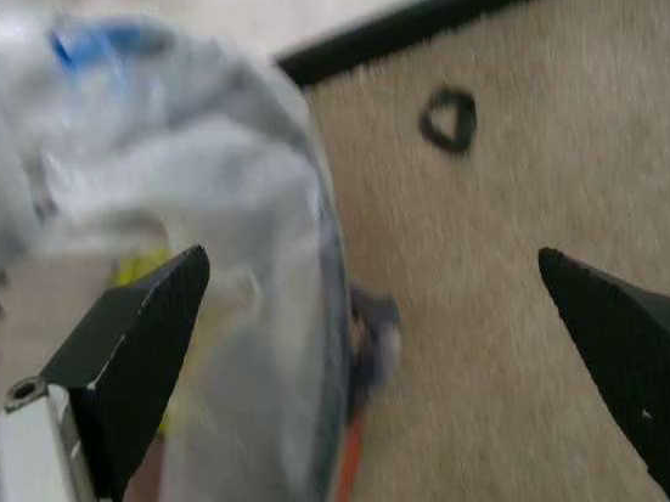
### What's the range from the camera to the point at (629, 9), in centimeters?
44.2 centimeters

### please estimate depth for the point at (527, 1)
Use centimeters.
46.4 centimeters

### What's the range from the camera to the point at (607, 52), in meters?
0.432 meters

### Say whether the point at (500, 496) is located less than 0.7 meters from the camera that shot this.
Yes

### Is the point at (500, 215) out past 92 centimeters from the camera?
No

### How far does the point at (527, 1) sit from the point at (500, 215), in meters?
0.210 meters

